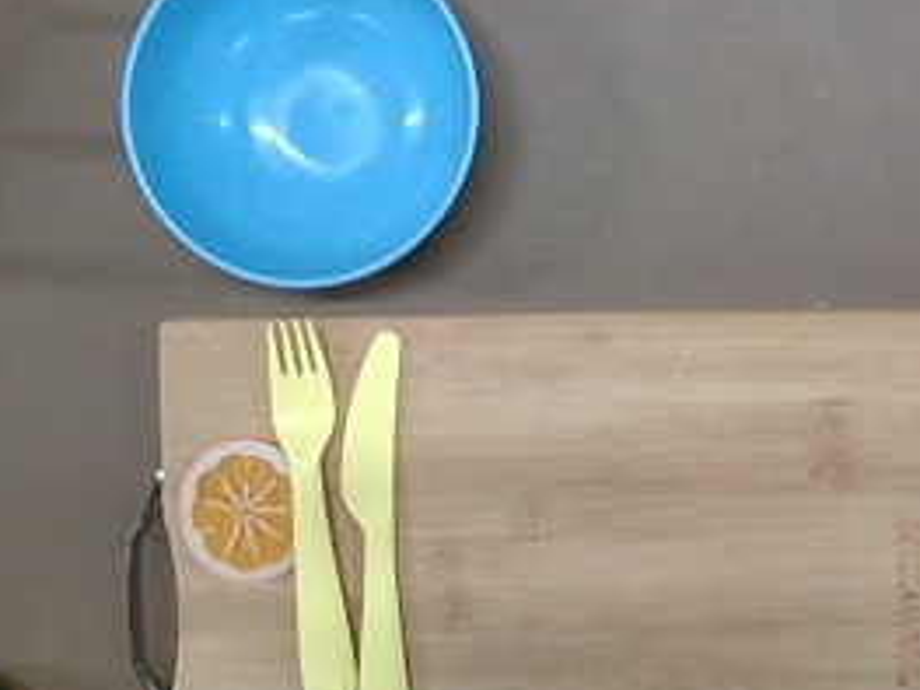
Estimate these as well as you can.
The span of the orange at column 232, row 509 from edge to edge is 46 mm.
